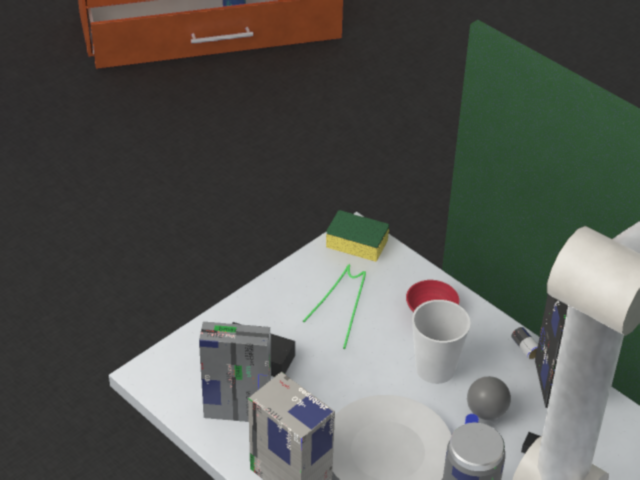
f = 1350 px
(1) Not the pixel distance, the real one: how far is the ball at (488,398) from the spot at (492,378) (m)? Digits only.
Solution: 0.04
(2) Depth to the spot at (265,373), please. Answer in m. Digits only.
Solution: 1.96
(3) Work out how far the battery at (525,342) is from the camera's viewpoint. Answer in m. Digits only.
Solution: 2.14
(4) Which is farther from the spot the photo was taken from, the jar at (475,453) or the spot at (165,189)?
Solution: spot at (165,189)
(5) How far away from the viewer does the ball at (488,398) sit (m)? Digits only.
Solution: 2.01
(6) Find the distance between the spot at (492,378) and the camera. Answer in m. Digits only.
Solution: 2.03
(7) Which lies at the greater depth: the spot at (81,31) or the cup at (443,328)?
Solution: spot at (81,31)
